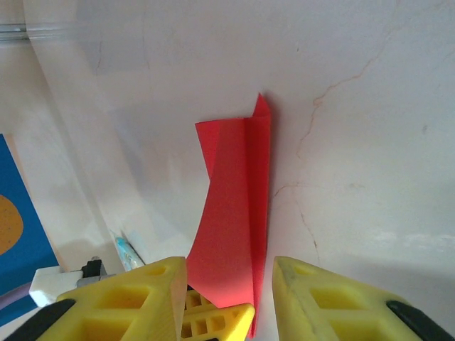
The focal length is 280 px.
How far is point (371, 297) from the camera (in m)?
0.065
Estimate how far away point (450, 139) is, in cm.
8.8
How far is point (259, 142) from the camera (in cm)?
15.3
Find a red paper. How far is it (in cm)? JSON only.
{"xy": [226, 258], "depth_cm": 18.1}
